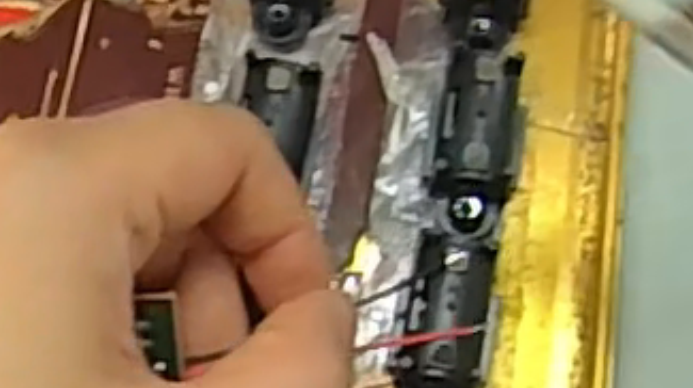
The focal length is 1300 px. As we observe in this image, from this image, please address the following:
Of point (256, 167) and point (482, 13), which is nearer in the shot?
point (256, 167)

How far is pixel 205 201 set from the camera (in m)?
0.19

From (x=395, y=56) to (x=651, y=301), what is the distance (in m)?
0.07

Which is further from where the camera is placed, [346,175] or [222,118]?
[346,175]

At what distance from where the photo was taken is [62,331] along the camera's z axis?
170 millimetres

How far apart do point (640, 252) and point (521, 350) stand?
3.7 centimetres

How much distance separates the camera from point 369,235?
0.798ft

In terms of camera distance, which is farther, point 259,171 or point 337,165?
point 337,165

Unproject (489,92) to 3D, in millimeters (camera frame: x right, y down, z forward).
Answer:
(27, -19, 241)

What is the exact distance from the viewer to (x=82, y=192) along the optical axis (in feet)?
0.58

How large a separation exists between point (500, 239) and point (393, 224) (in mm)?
20

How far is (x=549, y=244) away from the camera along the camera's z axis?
0.797 feet

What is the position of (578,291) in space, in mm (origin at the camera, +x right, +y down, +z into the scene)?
(43, 18, 241)

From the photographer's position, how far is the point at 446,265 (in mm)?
228

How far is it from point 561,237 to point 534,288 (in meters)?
0.01

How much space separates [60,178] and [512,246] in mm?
96

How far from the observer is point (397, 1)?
0.850ft

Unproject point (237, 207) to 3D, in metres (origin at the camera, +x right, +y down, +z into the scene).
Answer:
(-0.017, 0.002, 0.202)

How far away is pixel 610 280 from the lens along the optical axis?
0.25 metres

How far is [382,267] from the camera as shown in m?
0.24

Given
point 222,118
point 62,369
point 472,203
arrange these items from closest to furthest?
point 62,369 < point 222,118 < point 472,203

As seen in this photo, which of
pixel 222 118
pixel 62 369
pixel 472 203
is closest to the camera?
pixel 62 369
